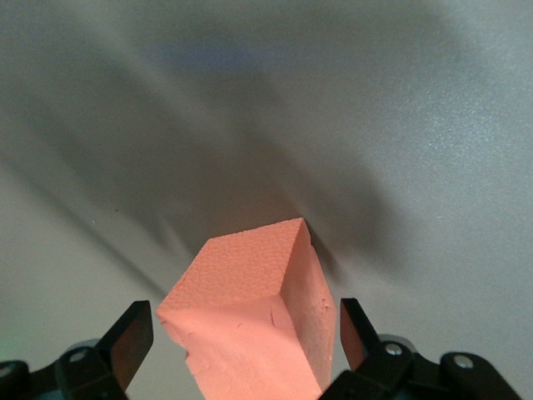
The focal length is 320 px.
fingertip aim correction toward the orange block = right: 0.4 centimeters, up: 2.3 centimeters
